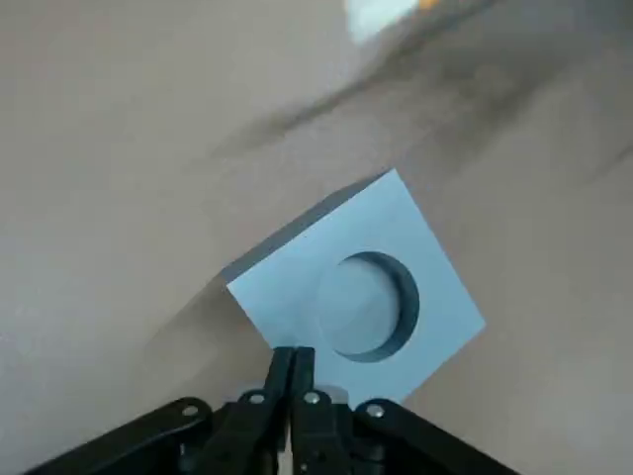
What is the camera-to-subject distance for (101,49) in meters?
0.210

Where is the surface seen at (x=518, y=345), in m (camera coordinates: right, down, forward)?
(0.151, 0.078, 0.287)

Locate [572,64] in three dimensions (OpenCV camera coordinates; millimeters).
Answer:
(198, -139, 296)

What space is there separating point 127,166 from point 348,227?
0.135m

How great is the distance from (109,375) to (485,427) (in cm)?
25.7

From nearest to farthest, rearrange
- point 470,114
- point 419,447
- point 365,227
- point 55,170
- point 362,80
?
point 419,447 → point 365,227 → point 55,170 → point 362,80 → point 470,114

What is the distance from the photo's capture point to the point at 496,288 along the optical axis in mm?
281

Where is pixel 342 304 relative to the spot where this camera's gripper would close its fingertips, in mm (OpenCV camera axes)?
(20, -22, 24)

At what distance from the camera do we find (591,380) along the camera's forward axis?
12.06 inches

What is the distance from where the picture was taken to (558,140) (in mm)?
294

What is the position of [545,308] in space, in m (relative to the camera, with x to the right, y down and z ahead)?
(0.175, 0.050, 0.293)

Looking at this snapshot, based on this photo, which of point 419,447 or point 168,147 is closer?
point 419,447

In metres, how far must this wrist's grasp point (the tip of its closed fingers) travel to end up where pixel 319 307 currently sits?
0.030

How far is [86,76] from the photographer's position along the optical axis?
0.209 metres

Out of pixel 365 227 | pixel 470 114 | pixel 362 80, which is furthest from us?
pixel 470 114

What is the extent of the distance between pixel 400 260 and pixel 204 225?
118 millimetres

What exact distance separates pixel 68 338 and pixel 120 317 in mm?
28

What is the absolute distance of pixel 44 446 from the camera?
0.676ft

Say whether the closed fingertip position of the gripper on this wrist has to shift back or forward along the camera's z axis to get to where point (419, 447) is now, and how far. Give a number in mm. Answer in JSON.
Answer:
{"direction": "back", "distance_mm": 69}

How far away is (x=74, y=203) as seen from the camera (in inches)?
8.20

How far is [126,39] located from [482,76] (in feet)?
0.770

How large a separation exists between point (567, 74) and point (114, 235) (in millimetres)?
342

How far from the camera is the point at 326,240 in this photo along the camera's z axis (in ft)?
0.539

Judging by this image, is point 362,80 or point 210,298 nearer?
point 210,298

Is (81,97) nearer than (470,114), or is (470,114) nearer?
(81,97)

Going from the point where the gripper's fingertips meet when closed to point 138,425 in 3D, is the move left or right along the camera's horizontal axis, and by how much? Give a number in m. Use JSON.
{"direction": "left", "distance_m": 0.037}

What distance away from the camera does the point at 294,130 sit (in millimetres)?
240
